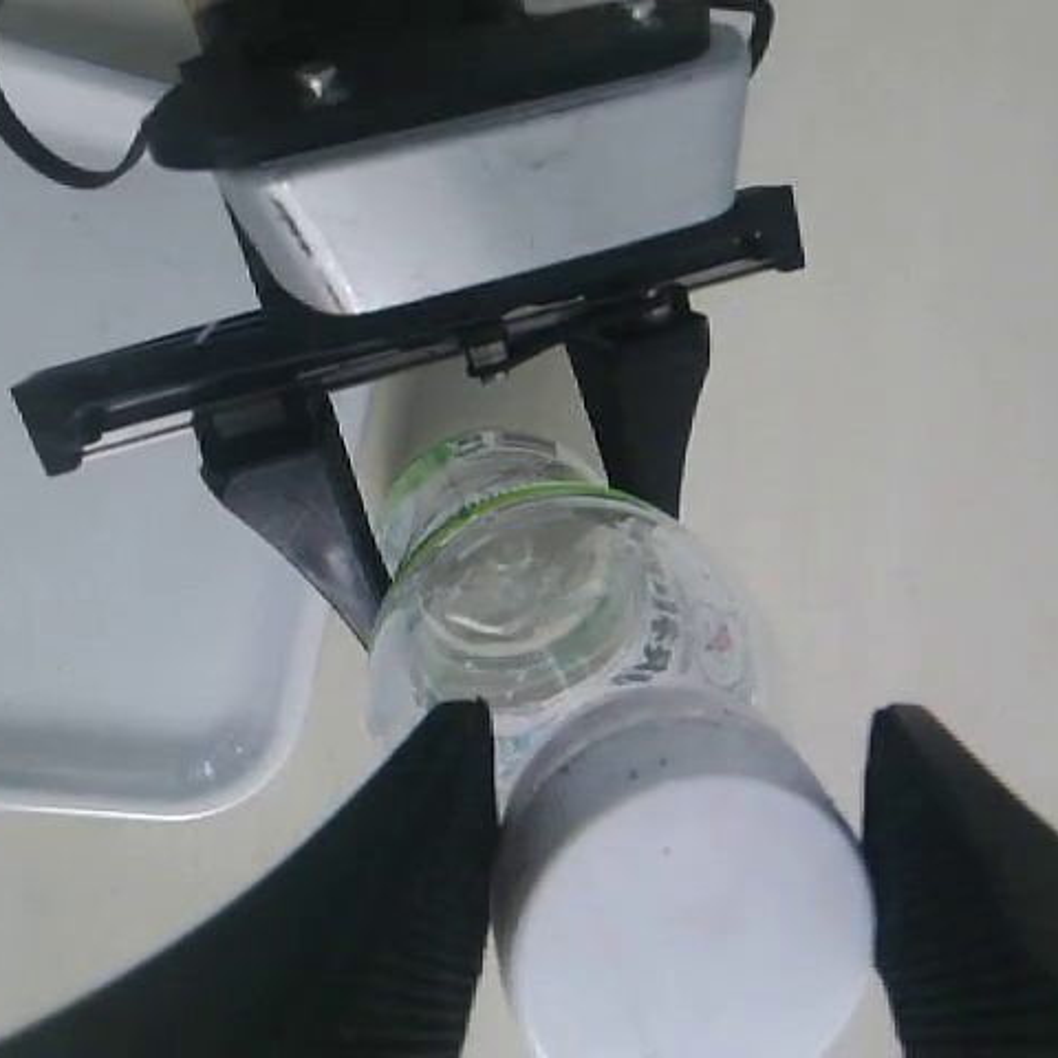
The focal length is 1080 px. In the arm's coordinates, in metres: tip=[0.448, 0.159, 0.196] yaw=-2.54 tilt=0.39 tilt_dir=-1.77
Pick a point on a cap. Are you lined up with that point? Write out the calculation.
Cap: pixel (686, 895)
Spot straight below the gripper: (456, 528)
Error right in the picture ≈ -0.007 m (measured parallel to the ground, though from here the point appears right of the landing spot)
Error up in the picture ≈ -0.001 m
Picture right, in the arm's axes = (cos(yaw), sin(yaw)) = (cos(-2.54), sin(-2.54)) = (-0.824, -0.566)
Picture up, in the arm's axes = (-sin(yaw), cos(yaw)) = (0.566, -0.824)
Move = error right × picture right + error up × picture up = -0.007 × (-0.824, -0.566) + (-0.001) × (0.566, -0.824) = (0.005, 0.005) m
Goal = tip + move = (0.448, 0.159) + (0.005, 0.005) = (0.453, 0.164) m
Length of the move = √(0.005² + 0.005²) = 0.007 m
Lined up (within 0.02 m)? 0.007 < 0.02, so yes
